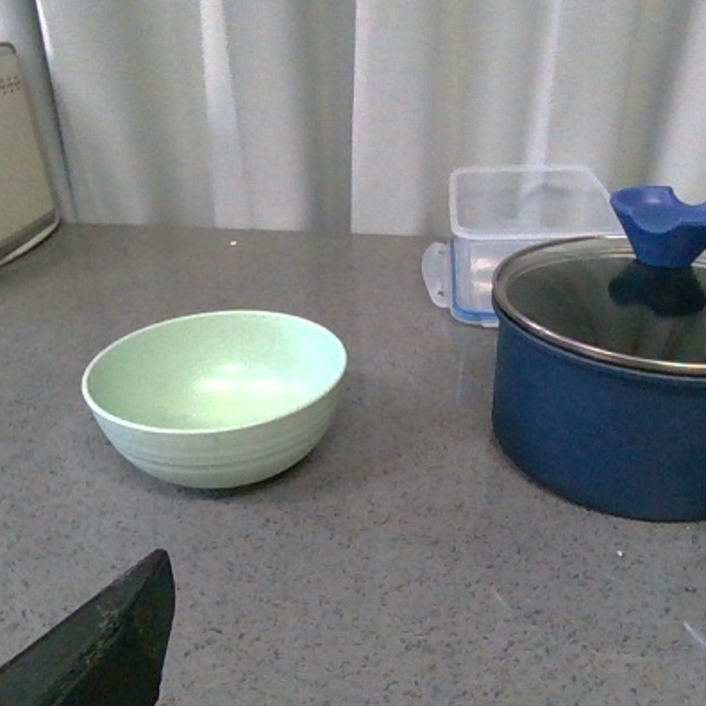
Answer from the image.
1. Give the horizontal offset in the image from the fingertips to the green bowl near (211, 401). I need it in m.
Left 0.12 m
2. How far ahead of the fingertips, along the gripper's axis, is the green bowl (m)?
0.29 m
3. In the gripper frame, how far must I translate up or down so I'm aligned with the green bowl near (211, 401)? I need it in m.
Down 0.13 m
